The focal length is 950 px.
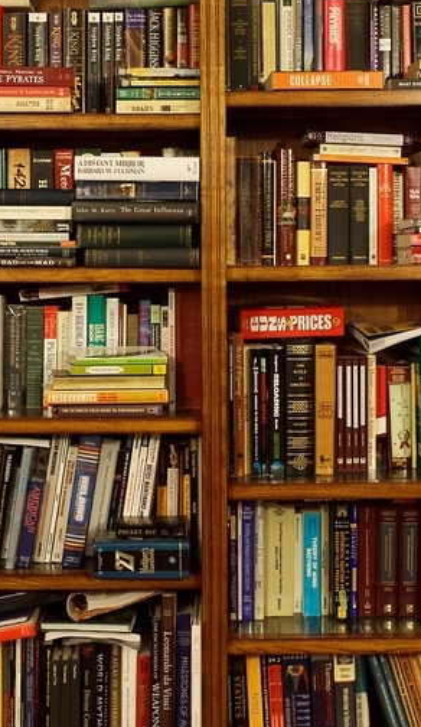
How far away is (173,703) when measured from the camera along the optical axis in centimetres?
196

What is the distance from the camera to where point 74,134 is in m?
2.08

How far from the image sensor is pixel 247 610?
199 centimetres

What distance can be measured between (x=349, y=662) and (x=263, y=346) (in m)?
0.67

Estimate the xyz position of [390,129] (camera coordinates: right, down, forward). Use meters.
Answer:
(0.41, -0.54, 2.13)

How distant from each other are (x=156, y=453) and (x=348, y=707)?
65 centimetres

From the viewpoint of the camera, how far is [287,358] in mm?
1933

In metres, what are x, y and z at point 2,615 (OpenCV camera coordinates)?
(-0.43, 0.51, 1.98)

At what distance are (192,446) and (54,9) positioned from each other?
104 cm

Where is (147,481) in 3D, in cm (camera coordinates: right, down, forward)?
(-13, 24, 199)

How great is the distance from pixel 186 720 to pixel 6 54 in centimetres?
140

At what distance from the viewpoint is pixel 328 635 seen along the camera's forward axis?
193 cm

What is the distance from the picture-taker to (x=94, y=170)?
6.20 feet

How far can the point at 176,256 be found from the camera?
1.88 m

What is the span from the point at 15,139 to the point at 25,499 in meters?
0.80

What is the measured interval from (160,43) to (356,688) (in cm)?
140

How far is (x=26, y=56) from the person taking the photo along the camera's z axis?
6.33 feet

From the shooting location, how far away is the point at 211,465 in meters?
1.88
